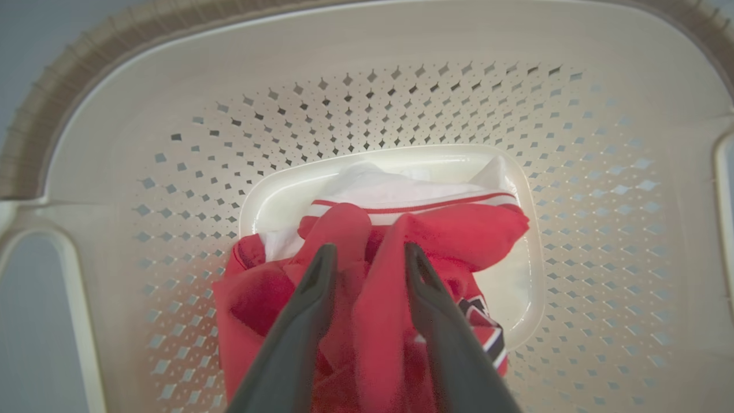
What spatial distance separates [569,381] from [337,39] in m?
0.225

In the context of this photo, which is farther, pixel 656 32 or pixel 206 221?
pixel 206 221

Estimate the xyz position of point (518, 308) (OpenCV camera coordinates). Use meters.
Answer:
(0.110, 0.074, 0.206)

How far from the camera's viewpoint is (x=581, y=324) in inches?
6.88

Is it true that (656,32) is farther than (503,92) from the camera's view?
No

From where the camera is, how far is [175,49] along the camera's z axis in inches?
3.08

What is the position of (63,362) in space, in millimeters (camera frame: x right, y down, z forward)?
(-101, 52, 88)

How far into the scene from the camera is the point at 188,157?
0.424 ft

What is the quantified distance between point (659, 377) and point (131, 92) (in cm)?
25.2

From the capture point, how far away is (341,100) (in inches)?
5.04

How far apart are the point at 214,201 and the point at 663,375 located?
0.828 ft

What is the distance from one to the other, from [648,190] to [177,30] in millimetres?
199

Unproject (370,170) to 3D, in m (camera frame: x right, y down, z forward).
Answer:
(0.002, -0.024, 0.189)

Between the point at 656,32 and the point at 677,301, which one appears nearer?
the point at 656,32

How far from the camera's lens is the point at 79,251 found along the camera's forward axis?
9.8 centimetres

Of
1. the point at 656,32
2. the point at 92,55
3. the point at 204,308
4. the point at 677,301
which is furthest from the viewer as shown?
the point at 204,308

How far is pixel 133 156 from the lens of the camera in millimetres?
106

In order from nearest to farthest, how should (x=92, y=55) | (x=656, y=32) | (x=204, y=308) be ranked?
1. (x=92, y=55)
2. (x=656, y=32)
3. (x=204, y=308)

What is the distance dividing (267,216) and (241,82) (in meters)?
0.112

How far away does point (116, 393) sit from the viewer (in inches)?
4.14

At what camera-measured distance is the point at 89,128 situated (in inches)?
3.37

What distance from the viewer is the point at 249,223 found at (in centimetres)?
19.5

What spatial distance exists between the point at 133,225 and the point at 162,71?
73 mm
